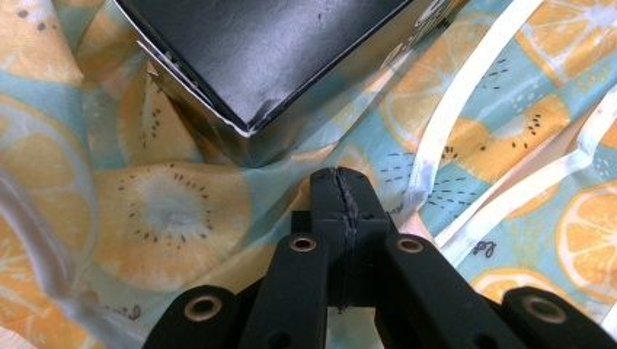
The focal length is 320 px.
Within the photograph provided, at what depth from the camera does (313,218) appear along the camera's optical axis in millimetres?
77

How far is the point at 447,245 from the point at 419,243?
2.08 inches

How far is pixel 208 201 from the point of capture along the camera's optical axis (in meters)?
0.110

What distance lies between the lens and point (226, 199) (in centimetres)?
11.1

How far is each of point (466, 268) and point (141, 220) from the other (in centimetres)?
11.9

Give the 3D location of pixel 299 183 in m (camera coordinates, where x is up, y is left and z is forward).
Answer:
(-0.003, 0.003, 0.106)

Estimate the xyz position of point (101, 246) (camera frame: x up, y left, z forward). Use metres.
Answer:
(-0.025, 0.071, 0.107)

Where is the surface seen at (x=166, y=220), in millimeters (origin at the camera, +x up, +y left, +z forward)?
(-16, 50, 111)

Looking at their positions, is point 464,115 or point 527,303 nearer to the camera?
point 527,303

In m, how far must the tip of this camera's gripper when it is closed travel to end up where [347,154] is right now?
0.017

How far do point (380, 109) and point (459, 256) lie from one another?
63 millimetres

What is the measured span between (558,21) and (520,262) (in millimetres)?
104

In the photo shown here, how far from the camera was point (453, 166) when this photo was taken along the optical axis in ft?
0.403

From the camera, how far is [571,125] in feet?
0.424

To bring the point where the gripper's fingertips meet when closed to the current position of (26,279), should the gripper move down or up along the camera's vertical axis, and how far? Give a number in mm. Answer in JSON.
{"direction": "down", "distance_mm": 27}

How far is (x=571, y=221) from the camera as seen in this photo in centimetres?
12.2

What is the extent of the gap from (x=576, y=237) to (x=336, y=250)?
0.106 metres

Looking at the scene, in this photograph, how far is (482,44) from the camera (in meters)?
0.130

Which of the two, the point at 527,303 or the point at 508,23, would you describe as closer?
the point at 527,303

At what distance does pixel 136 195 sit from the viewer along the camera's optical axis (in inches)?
4.20

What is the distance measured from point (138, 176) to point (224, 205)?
0.099 ft

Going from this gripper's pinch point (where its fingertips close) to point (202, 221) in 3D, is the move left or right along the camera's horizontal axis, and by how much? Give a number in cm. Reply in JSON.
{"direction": "left", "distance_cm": 4.7}

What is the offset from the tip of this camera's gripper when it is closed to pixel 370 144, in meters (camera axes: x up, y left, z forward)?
(0.019, -0.014, 0.007)

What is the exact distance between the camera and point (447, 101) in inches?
4.89
